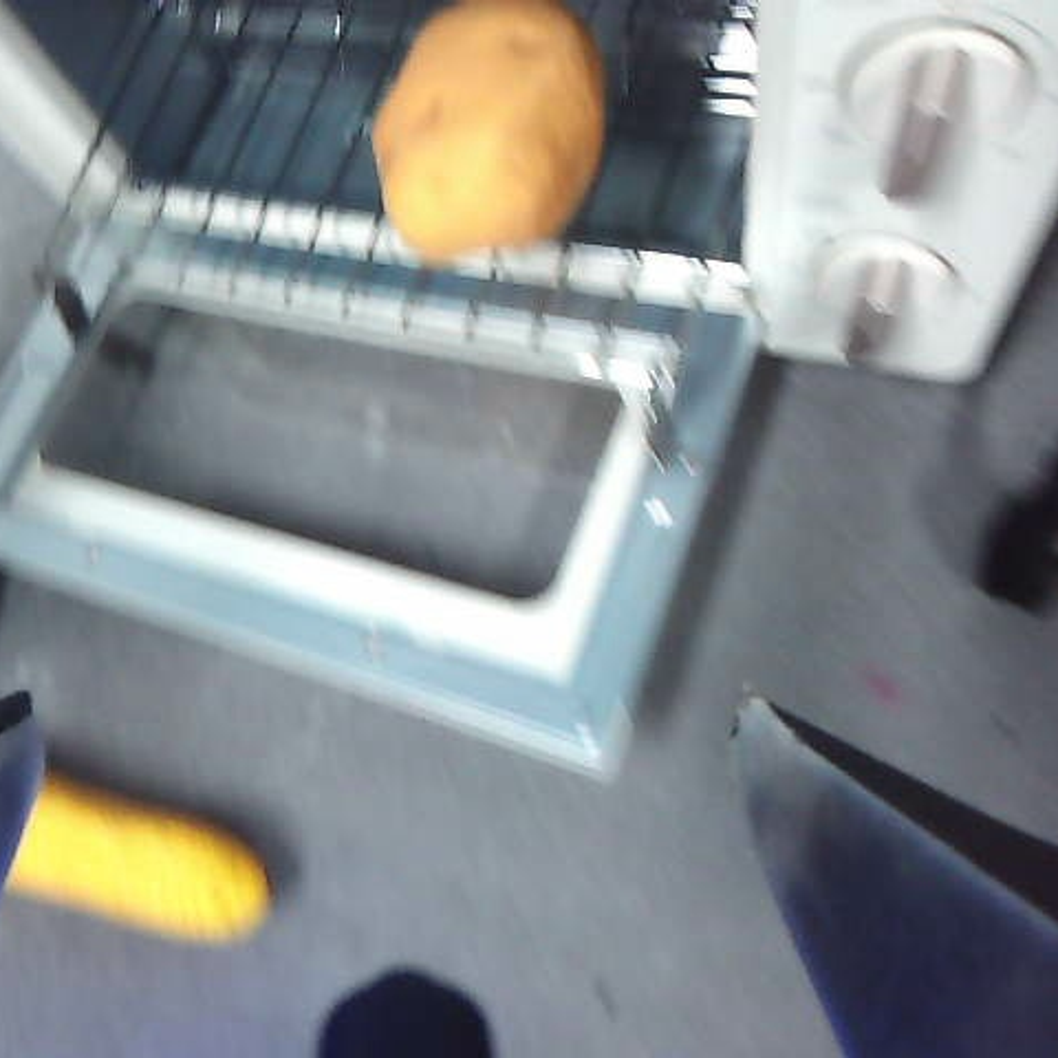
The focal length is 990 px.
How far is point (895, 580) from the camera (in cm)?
33.4
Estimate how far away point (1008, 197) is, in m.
0.243
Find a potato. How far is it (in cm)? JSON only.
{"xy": [492, 122], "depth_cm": 27.4}
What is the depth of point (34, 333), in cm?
44.5
